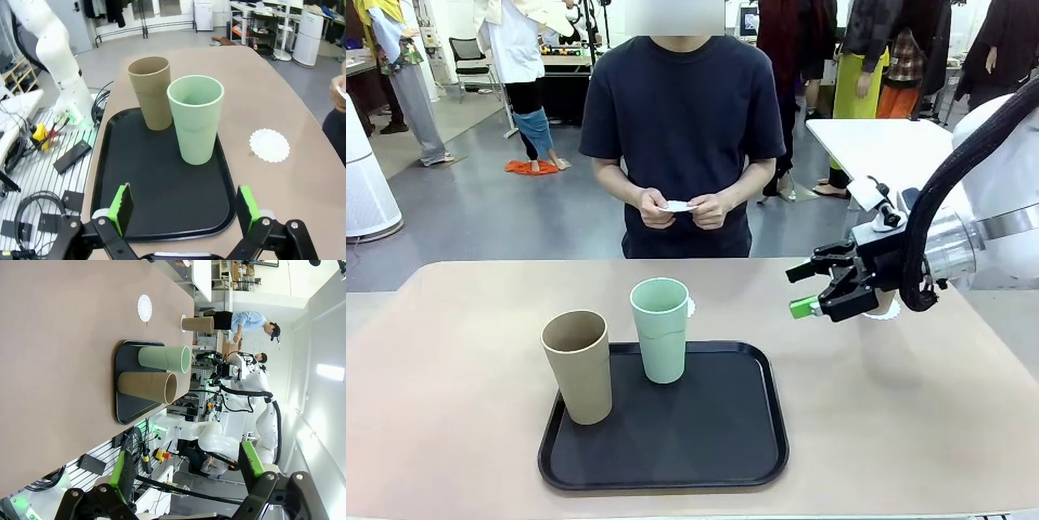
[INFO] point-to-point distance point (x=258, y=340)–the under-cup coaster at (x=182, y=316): 4.250 m
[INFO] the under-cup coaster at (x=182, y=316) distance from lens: 0.989 m
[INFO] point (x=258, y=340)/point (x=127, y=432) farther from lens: Point (x=258, y=340)
